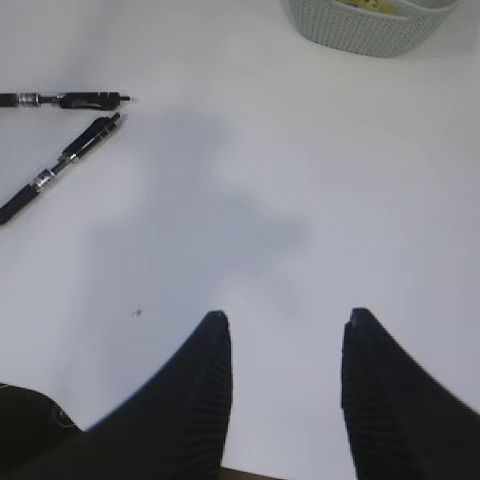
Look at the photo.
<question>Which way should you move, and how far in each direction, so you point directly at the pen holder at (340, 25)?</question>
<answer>Right 2 inches, up 2 inches.</answer>
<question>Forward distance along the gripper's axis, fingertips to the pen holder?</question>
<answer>14 inches.</answer>
